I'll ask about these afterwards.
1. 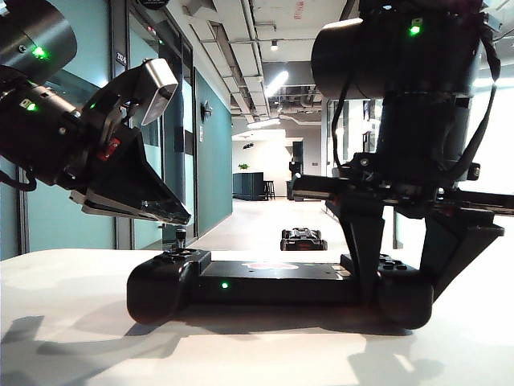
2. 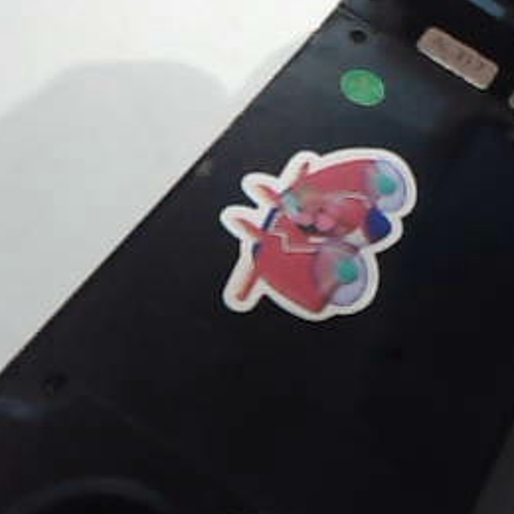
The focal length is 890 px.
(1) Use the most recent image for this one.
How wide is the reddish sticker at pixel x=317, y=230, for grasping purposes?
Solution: It measures about 0.033 m.
